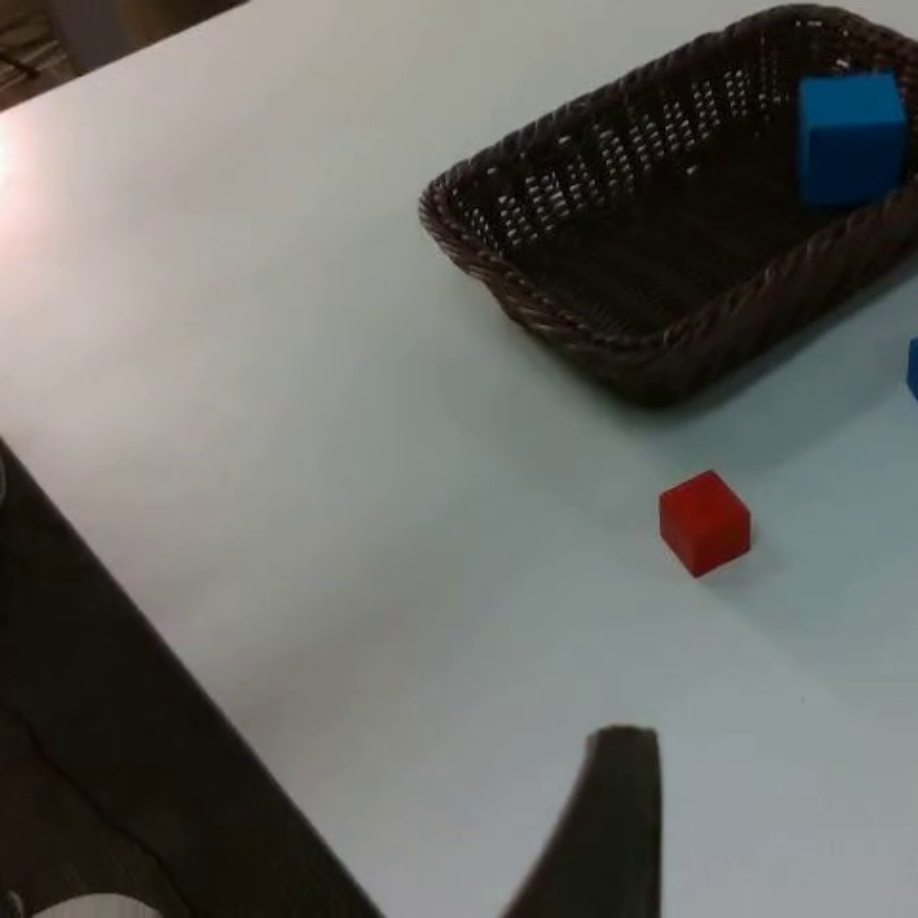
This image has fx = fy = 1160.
Operator: If I'm looking through this camera, how far away is the blue cube located at (852, 115)?
Robot: Approx. 612 mm
Operator: I need the width of the red block.
Robot: Approx. 39 mm
Operator: Quick check: how far is the basket located at (637, 228) from the blue cube located at (852, 115)?
Robot: Approx. 130 mm
Operator: Depth of the basket from the viewer?
Robot: Approx. 662 mm
